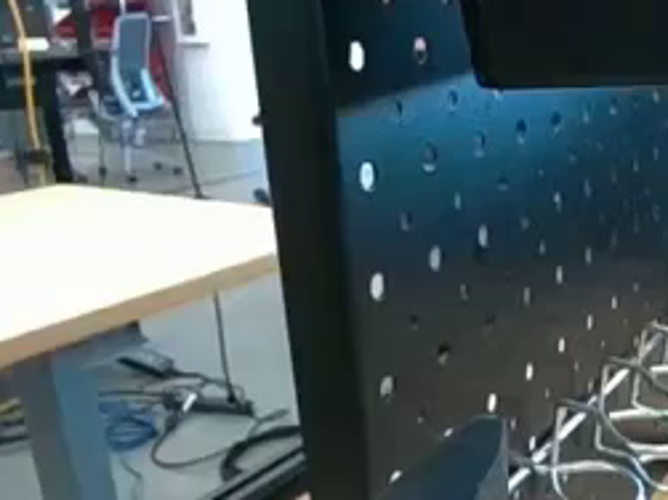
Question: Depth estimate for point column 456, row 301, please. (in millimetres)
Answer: Roughly 239 mm.

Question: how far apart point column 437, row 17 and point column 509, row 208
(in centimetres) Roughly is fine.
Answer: Roughly 6 cm.

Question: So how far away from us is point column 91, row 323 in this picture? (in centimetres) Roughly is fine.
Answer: Roughly 95 cm.

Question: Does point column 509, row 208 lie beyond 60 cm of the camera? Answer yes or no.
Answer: No.

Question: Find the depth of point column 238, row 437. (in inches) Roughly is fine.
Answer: Roughly 90 in.

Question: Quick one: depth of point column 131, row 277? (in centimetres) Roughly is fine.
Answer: Roughly 106 cm.

